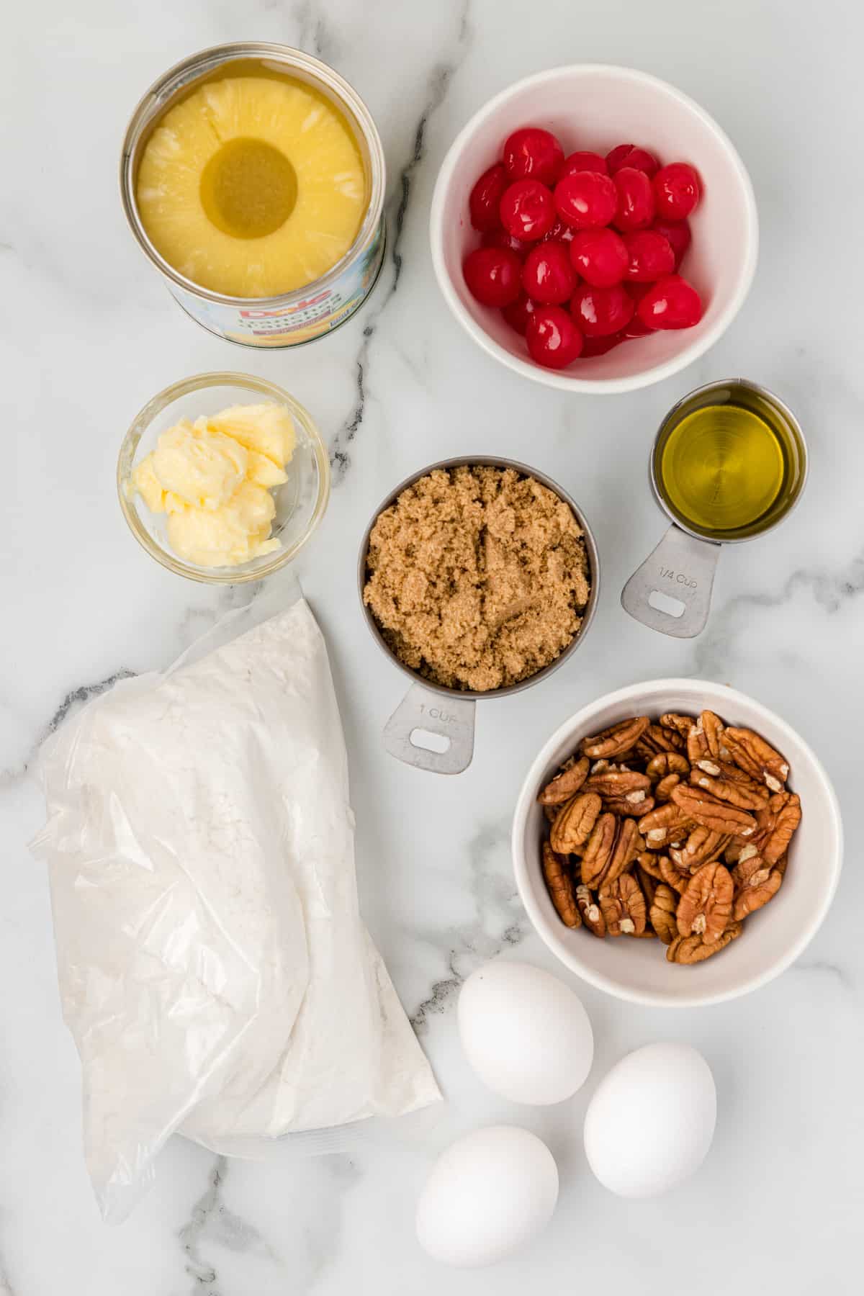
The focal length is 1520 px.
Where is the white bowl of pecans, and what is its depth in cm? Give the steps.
Pixel: (677, 842)
Opposite edges: (521, 793), (831, 894)
Size in pixels = sqrt((831 - 521)^2 + (894 - 793)^2) = 326 px
Physical size: about 11.4 cm
Distance from the camera = focal length * physical size / size in pixels = 1520 * 11.4 / 326 = 53.2 cm
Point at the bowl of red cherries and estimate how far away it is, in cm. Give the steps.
Pixel: (593, 228)
Opposite edges: (469, 124), (721, 335)
Size in pixels = sqrt((721 - 469)^2 + (335 - 124)^2) = 329 px
Physical size: about 11.1 cm
Distance from the camera = focal length * physical size / size in pixels = 1520 * 11.1 / 329 = 51.3 cm
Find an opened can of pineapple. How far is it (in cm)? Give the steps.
Pixel: (258, 192)
Opposite edges: (212, 50), (304, 340)
Size in pixels = sqrt((304 - 212)^2 + (340 - 50)^2) = 304 px
Physical size: about 10.0 cm
Distance from the camera = focal length * physical size / size in pixels = 1520 * 10.0 / 304 = 50.0 cm
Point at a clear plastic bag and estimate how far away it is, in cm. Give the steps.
Pixel: (219, 907)
Opposite edges: (209, 633), (230, 1151)
Size in pixels = sqrt((230 - 209)^2 + (1151 - 633)^2) = 518 px
Physical size: about 18.7 cm
Distance from the camera = focal length * physical size / size in pixels = 1520 * 18.7 / 518 = 54.9 cm
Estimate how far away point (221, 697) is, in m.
0.547
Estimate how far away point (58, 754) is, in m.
0.555
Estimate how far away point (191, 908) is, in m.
0.542
